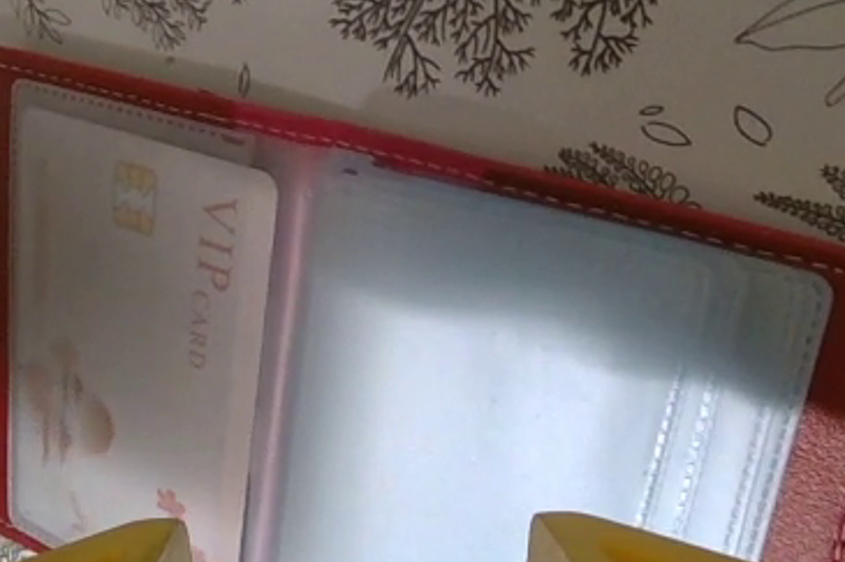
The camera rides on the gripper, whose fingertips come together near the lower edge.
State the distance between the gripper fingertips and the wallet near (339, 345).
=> 1.9 inches
